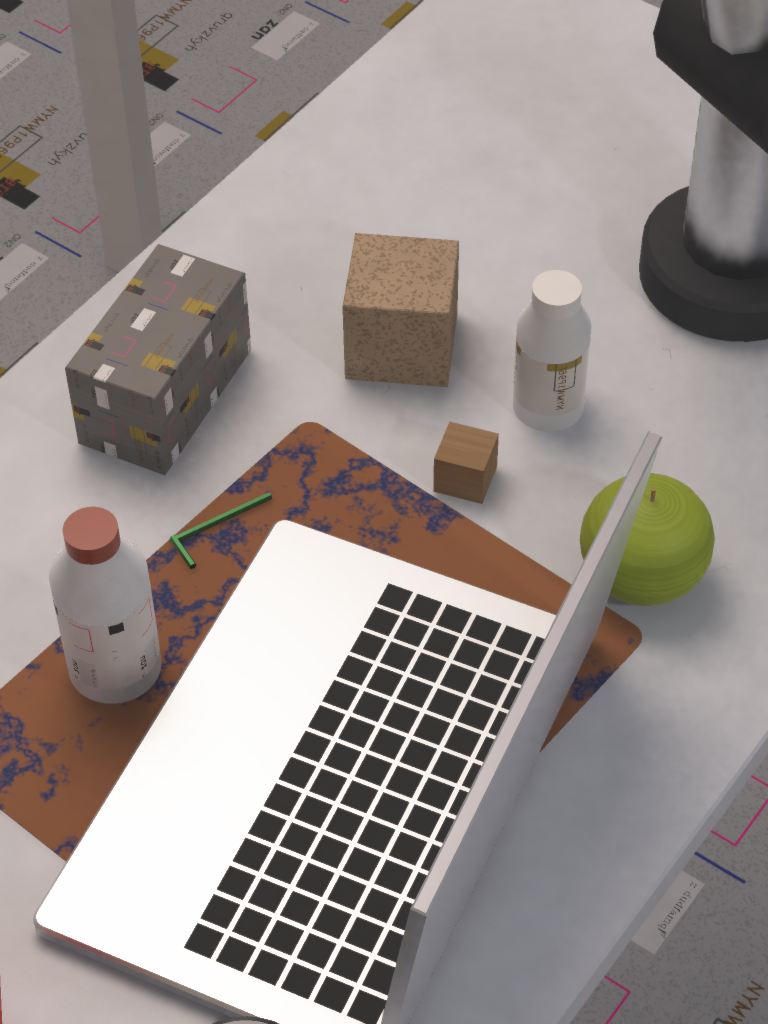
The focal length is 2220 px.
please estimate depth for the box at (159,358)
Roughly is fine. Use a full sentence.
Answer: The picture puts the box at (159,358) at a depth of 4ft.
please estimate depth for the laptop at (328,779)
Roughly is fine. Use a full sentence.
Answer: The picture puts the laptop at (328,779) at a depth of 4ft.
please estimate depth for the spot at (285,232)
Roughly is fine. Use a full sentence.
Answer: The picture puts the spot at (285,232) at a depth of 5ft.
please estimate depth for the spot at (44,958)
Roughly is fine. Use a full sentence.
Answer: The picture puts the spot at (44,958) at a depth of 4ft.
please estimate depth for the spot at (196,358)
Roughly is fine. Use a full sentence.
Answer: The picture puts the spot at (196,358) at a depth of 5ft.
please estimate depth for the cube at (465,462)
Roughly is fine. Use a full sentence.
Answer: The picture puts the cube at (465,462) at a depth of 4ft.
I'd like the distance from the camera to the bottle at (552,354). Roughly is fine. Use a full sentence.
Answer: From the lens, the bottle at (552,354) is about 4ft away.
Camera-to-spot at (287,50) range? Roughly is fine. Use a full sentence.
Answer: The spot at (287,50) lies at roughly 10ft from the camera.
